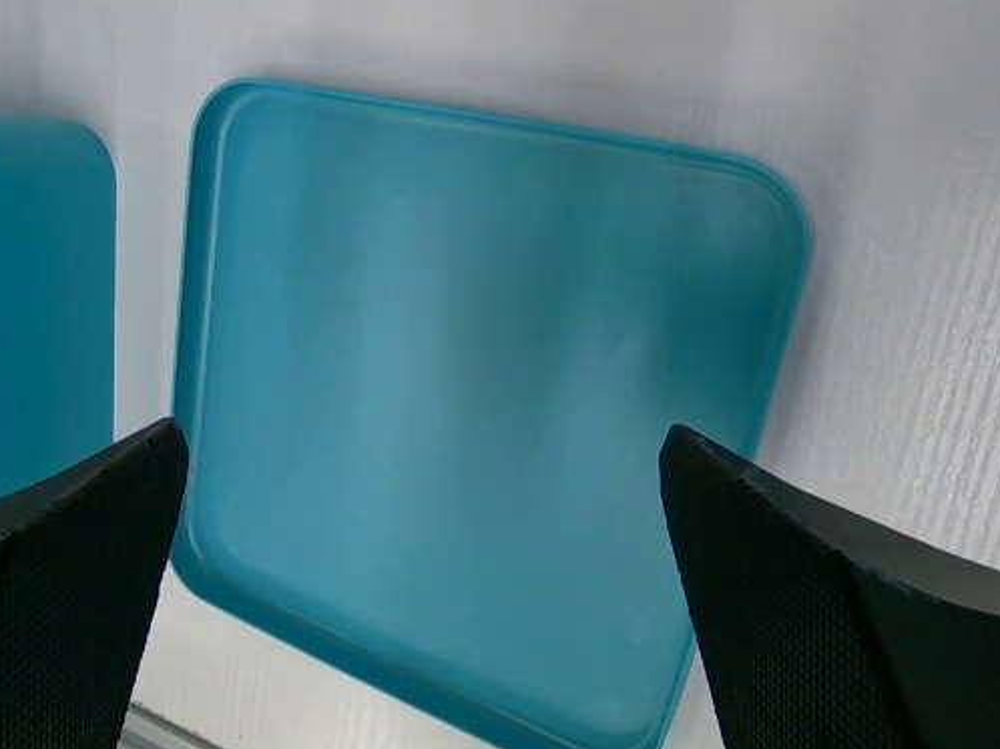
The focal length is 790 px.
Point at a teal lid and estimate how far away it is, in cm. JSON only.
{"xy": [472, 412], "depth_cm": 23.6}
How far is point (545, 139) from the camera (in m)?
0.212
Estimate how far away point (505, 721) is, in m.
0.249
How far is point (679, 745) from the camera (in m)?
0.226
